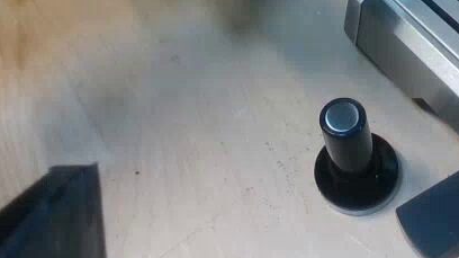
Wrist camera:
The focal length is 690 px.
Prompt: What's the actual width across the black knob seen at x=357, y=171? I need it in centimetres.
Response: 4.6 centimetres.

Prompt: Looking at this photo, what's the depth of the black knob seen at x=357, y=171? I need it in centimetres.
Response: 38.7 centimetres.

